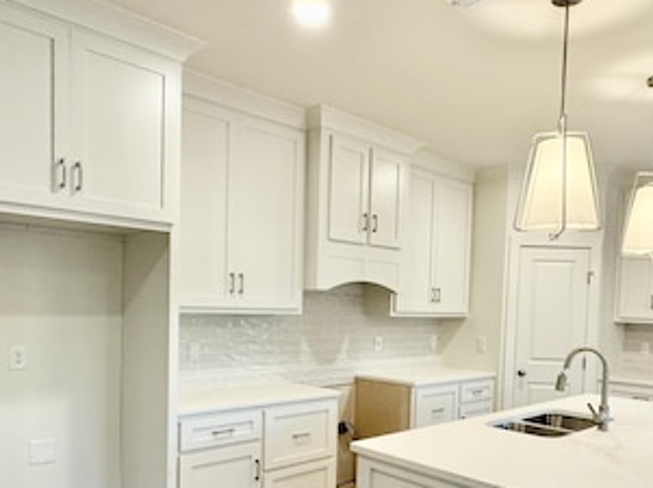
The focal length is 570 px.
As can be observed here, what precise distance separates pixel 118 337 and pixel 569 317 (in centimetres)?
345

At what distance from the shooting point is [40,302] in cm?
288

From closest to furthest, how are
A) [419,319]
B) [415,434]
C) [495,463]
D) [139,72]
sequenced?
1. [495,463]
2. [415,434]
3. [139,72]
4. [419,319]

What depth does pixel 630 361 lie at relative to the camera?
4850mm

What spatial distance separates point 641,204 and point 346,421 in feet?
8.25

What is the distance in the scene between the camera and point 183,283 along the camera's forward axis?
3128mm

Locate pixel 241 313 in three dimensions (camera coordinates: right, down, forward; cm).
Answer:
(-50, 45, 346)

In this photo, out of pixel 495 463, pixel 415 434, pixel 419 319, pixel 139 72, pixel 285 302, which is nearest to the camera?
pixel 495 463

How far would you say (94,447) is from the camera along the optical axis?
9.78 feet

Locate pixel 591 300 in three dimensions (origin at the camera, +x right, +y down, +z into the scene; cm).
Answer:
(218, 49, 456)

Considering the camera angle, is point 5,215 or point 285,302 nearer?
point 5,215

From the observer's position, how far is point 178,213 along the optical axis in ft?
9.05

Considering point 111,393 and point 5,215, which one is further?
point 111,393

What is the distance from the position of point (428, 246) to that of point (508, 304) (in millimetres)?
833

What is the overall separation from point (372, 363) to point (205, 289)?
1734 millimetres

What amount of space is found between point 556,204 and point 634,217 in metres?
0.75

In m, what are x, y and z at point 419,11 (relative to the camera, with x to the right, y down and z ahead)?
(0.39, -0.90, 2.46)

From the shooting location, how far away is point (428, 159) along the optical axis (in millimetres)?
4531

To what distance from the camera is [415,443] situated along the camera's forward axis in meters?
2.07

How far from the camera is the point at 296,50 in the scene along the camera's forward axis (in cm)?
289

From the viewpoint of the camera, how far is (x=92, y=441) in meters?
2.98

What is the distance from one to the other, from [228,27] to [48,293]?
1.54 meters
